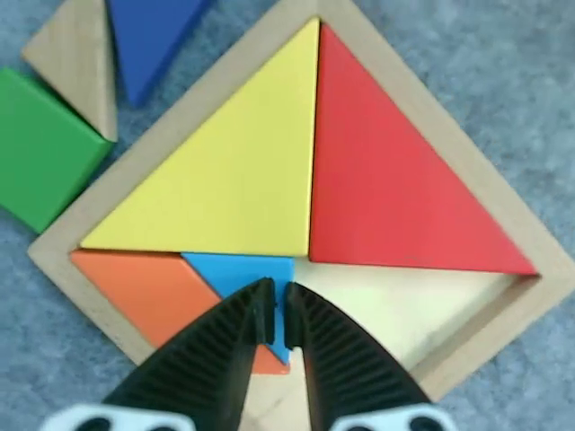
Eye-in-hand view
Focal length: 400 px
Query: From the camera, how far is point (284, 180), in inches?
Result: 4.6
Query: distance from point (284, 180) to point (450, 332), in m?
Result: 0.072
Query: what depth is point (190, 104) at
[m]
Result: 0.116
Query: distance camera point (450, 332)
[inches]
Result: 5.1
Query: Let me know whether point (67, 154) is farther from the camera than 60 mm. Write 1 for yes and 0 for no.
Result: 1
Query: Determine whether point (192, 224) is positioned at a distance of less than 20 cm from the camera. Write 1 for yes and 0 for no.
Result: 1
